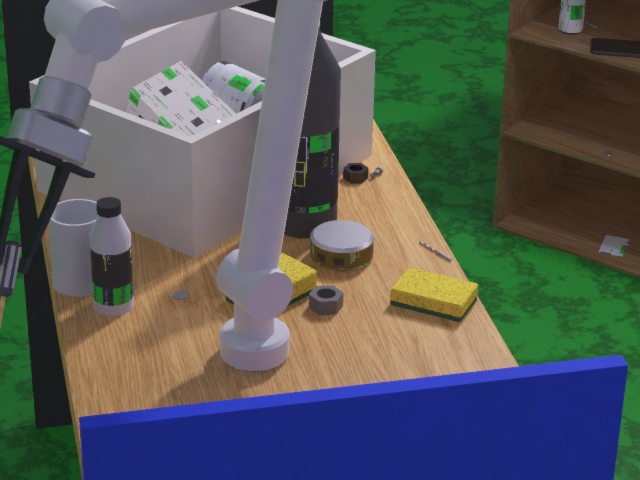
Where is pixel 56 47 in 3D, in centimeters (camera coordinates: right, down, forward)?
(-28.2, -20.6, 181.2)

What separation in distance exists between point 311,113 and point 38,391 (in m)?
1.147

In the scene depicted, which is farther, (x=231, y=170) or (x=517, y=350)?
(x=517, y=350)

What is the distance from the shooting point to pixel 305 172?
7.416 ft

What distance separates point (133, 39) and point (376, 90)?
6.965ft

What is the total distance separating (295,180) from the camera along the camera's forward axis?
226.9cm

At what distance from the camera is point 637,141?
12.287 ft

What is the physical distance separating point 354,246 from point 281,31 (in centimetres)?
43.9

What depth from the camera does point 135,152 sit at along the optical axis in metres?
2.252

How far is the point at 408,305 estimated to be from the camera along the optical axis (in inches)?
84.71

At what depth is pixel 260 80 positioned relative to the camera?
95.89 inches

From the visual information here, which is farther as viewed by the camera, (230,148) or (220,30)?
(220,30)

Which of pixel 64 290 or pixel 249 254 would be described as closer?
pixel 249 254

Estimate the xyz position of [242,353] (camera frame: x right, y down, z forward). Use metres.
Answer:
(-0.092, 0.135, 2.010)

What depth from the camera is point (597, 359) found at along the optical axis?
173.6cm

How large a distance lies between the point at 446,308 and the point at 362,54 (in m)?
0.481

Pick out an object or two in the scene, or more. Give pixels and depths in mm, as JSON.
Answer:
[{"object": "sponge", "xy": [434, 294], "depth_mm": 2140}, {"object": "bottle", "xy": [111, 260], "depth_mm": 2090}]

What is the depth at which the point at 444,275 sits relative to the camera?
2.230 m
